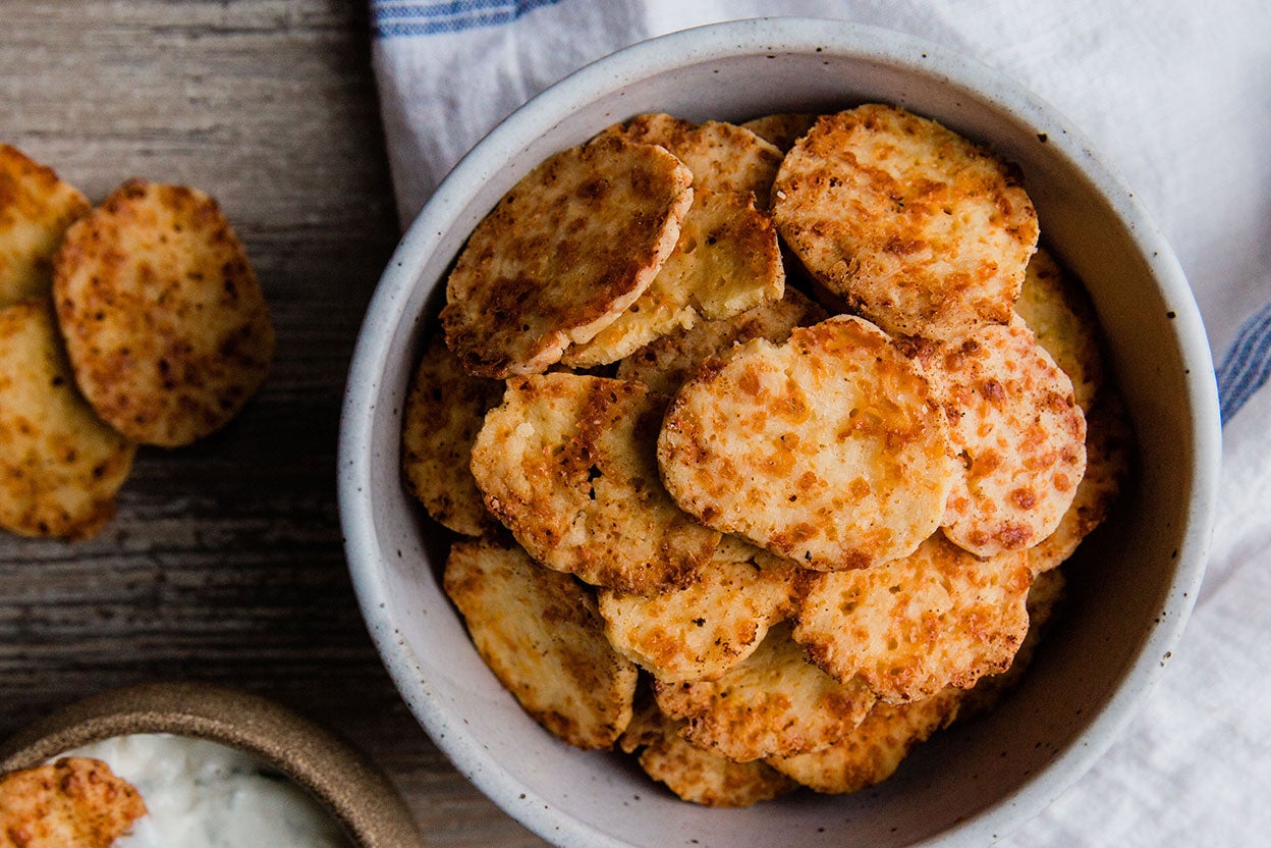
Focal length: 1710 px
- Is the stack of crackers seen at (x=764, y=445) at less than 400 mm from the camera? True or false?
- True
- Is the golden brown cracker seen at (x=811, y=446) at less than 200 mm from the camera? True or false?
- False
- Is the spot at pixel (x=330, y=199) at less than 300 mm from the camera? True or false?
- False
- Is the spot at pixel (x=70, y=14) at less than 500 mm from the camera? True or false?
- True
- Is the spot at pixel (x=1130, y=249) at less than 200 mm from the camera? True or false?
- False
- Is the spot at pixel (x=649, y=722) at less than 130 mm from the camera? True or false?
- False
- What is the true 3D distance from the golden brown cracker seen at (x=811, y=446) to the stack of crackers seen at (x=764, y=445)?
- The 3D distance between the golden brown cracker seen at (x=811, y=446) and the stack of crackers seen at (x=764, y=445) comes to 8 mm.
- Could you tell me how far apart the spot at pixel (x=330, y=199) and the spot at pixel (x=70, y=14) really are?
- The segment joining the spot at pixel (x=330, y=199) and the spot at pixel (x=70, y=14) has a length of 71 mm.
